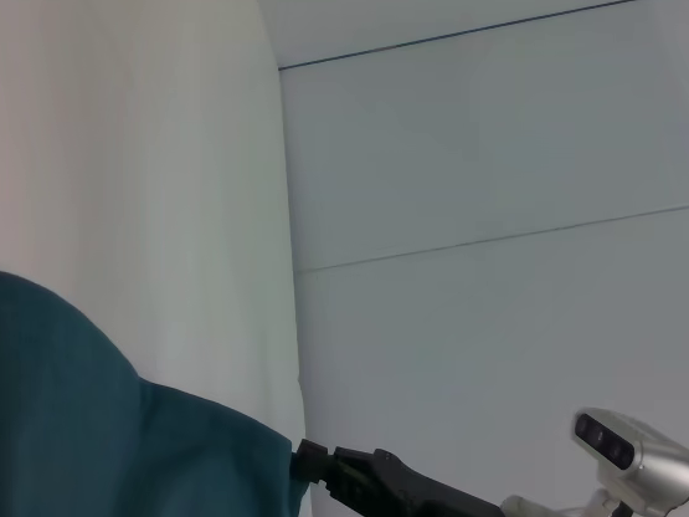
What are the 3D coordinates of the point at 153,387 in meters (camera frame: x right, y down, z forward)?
(-0.108, 0.073, 0.425)

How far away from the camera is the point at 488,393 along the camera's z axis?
995mm

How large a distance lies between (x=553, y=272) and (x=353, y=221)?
29.8 centimetres

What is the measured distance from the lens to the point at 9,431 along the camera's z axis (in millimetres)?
276

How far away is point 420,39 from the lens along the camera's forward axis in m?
1.262

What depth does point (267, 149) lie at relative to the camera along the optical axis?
3.425ft

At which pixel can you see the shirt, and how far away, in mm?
(90, 459), 329 mm

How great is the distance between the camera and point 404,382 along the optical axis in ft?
3.340

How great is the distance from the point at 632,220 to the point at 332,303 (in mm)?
436

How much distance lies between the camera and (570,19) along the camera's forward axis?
1.243 m

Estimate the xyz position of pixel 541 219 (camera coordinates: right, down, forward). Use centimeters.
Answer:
(28.3, -5.6, 109.6)

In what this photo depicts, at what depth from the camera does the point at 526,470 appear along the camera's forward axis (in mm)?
944

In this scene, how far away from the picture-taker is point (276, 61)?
126.5 centimetres

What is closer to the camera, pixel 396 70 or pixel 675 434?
pixel 675 434

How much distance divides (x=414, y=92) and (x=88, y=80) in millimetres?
848

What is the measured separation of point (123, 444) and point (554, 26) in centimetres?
108.3

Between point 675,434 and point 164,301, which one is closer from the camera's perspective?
point 164,301
